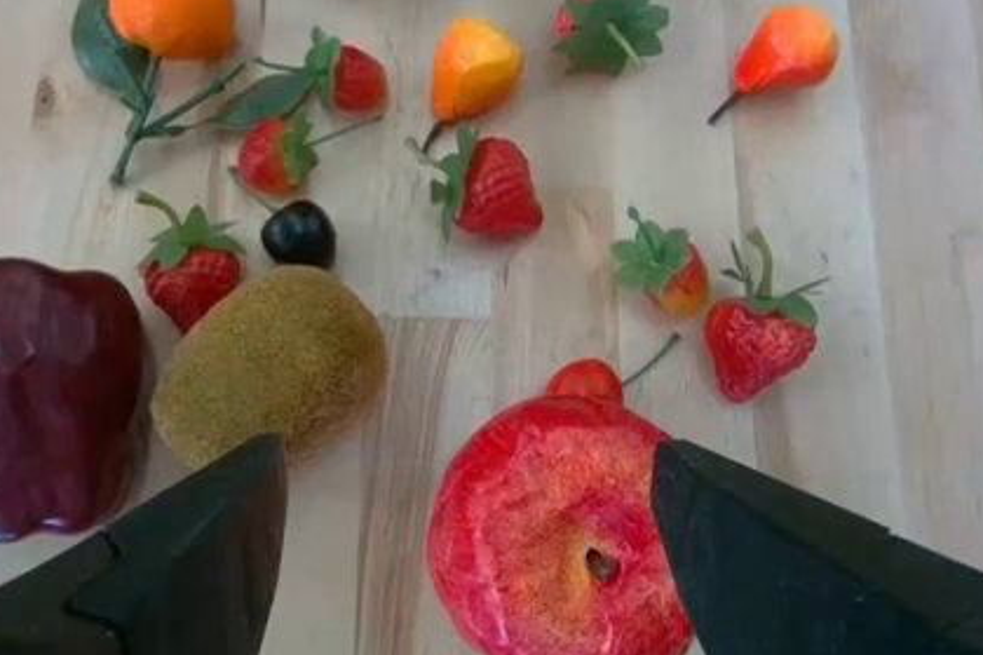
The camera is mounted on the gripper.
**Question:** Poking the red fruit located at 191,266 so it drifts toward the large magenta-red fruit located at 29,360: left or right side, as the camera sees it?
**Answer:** Right.

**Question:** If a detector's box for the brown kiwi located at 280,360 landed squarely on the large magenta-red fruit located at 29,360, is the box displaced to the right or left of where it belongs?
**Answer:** Left.

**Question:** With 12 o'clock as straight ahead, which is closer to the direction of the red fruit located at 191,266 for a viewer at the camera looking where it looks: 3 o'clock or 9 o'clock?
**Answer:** 9 o'clock.

